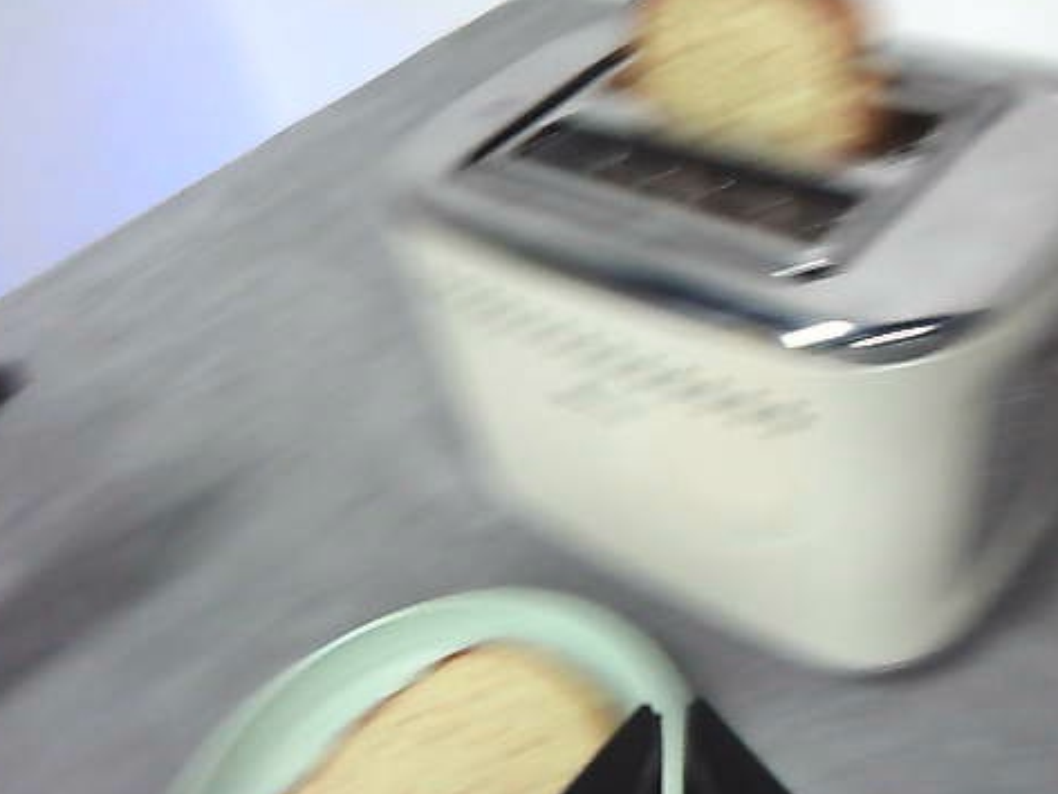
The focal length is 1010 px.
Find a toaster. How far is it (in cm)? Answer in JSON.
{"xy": [763, 382], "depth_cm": 29.9}
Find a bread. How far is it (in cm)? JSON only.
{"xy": [453, 768], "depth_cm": 38.2}
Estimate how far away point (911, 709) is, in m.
0.398
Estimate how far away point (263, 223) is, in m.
0.744
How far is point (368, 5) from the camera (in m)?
0.942
